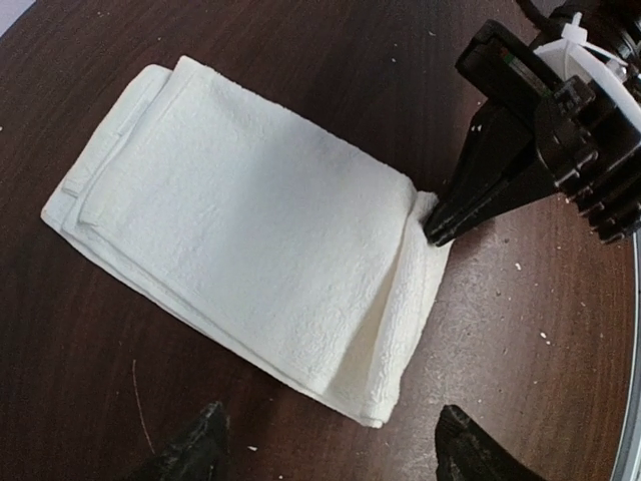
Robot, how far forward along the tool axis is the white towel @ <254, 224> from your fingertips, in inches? approximately 4.0in
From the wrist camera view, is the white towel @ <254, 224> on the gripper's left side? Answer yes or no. yes
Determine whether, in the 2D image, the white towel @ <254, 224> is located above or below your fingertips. above
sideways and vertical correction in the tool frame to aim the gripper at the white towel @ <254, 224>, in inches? 1.6in to the left, 1.1in up
